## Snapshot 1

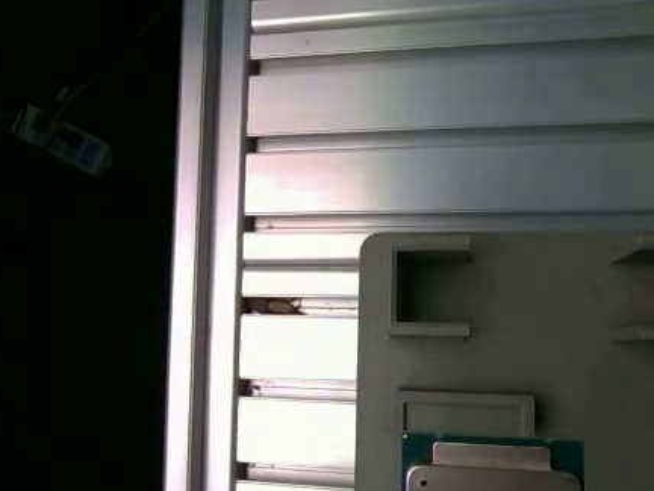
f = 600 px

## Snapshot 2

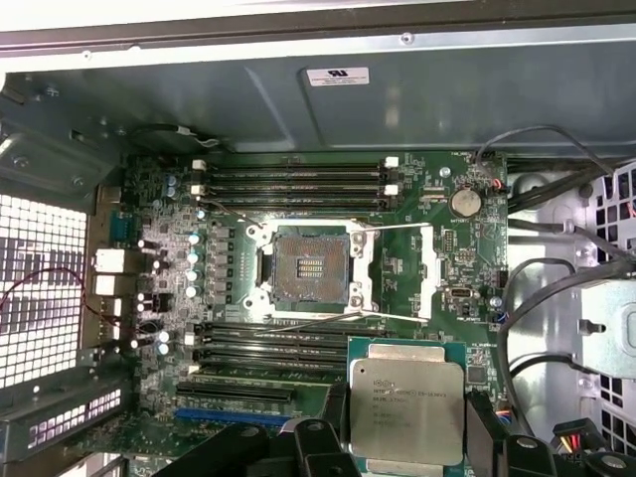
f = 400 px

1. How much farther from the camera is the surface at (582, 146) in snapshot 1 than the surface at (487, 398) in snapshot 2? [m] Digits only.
0.140
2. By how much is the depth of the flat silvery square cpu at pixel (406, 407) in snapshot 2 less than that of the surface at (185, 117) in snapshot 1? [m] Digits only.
0.164
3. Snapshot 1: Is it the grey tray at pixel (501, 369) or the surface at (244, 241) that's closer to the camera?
grey tray at pixel (501, 369)
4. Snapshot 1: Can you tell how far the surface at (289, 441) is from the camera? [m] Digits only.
0.276
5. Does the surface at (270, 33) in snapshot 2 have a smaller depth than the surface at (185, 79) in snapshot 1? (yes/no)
Yes.
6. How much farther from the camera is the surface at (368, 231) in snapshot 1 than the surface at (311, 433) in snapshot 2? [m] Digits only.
0.182
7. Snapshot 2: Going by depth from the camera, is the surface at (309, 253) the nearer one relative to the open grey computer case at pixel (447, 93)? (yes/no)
No.
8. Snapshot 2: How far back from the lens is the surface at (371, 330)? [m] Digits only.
0.279
